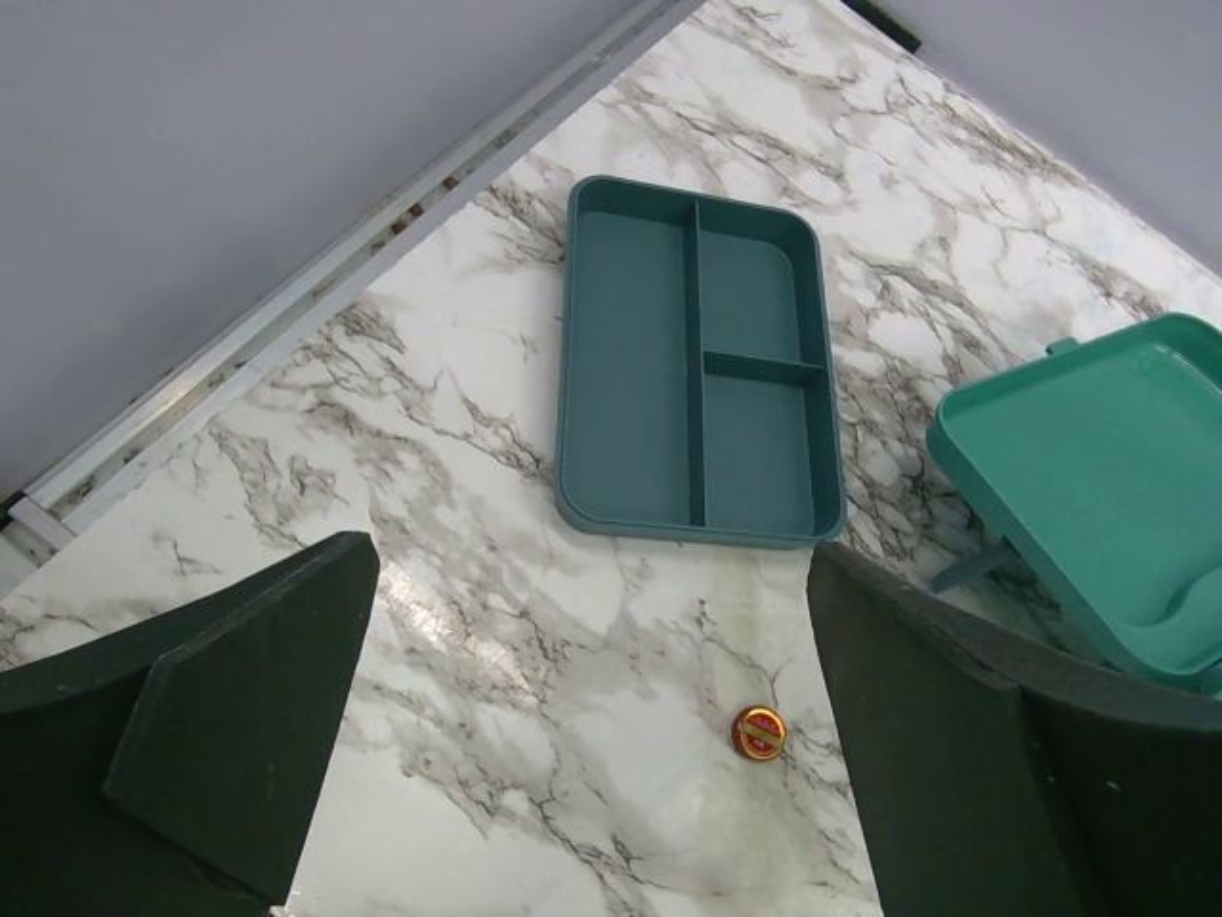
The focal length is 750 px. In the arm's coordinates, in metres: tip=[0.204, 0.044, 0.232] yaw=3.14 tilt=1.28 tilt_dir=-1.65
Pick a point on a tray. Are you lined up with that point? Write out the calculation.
Tray: pixel (697, 434)
Where the gripper would land if lowered vertically: (487, 686)
Error right in the picture ≈ 0.104 m
Error up in the picture ≈ 0.133 m
Picture right, in the arm's axes = (cos(yaw), sin(yaw)) = (cos(3.14), sin(3.14)) = (-1.000, 0.002)
Picture up, in the arm's axes = (-sin(yaw), cos(yaw)) = (-0.002, -1.000)
Move = error right × picture right + error up × picture up = 0.104 × (-1.000, 0.002) + 0.133 × (-0.002, -1.000) = (-0.104, -0.133) m
New position = tip + move = (0.204, 0.044) + (-0.104, -0.133) = (0.100, -0.089) m
Length of the move = √((-0.104)² + (-0.133)²) = 0.169 m
Lined up (within 0.02 m)? 0.169 ≥ 0.02, so no
